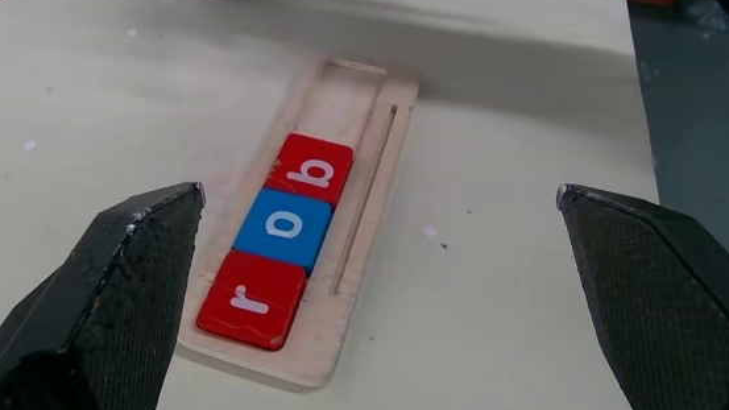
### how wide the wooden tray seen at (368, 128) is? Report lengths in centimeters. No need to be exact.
6

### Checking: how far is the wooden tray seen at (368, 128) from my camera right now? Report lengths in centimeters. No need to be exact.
24

